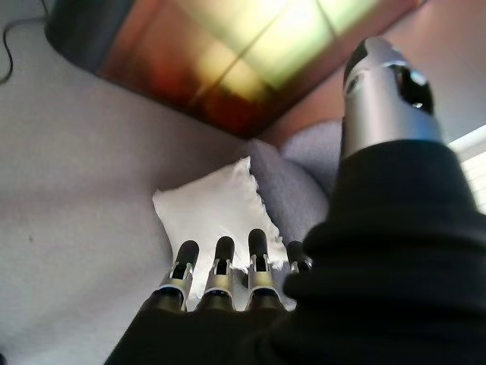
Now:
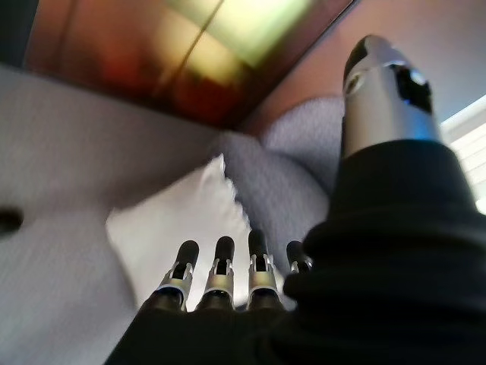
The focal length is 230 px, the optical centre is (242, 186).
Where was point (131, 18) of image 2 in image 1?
[184, 41]
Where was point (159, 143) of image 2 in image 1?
[192, 143]
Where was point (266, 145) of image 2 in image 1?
[283, 154]
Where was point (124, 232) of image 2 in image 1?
[167, 210]
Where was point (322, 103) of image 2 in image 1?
[332, 125]
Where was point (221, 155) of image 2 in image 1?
[248, 157]
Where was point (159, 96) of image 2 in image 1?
[194, 103]
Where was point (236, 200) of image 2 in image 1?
[257, 192]
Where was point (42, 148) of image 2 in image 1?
[110, 139]
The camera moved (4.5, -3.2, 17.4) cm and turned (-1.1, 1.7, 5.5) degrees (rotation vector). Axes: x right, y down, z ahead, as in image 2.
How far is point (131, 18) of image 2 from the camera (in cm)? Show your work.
Same point in image 1: (184, 41)
Lens distortion: small
Without the rotation = (184, 41) rotated by (1.1, -1.7, -5.5) degrees = (162, 40)
Shift in x = 162 - 131 = 31 px
Pixels from centre = 162 - 242 = -80 px
Depth = (focal length · move right - pixels from centre · move ahead) / shift = (230 · 4.5 - (-80) · 17.4) / 31 = (1035 - (-1392)) / 31 = 2427 / 31 = 78.3 cm
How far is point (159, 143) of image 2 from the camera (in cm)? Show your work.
Same point in image 1: (192, 143)
Lens distortion: small
Without the rotation = (192, 143) rotated by (1.1, -1.7, -5.5) degrees = (180, 143)
Shift in x = 180 - 159 = 21 px
Pixels from centre = 180 - 242 = -62 px
Depth = (focal length · move right - pixels from centre · move ahead) / shift = (230 · 4.5 - (-62) · 17.4) / 21 = (1035 - (-1078.8)) / 21 = 2113.8 / 21 = 100.7 cm
